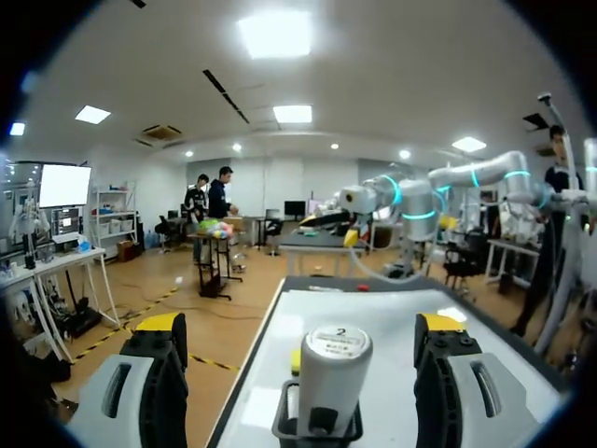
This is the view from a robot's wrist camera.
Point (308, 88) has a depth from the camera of 211 cm.
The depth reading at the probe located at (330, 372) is 9 cm.
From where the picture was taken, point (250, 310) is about 191 cm away.
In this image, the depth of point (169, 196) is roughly 440 cm.
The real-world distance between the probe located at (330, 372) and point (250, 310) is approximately 205 cm.
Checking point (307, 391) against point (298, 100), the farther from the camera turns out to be point (298, 100).
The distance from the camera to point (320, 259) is 386 cm.
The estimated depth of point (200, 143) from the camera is 363 cm.
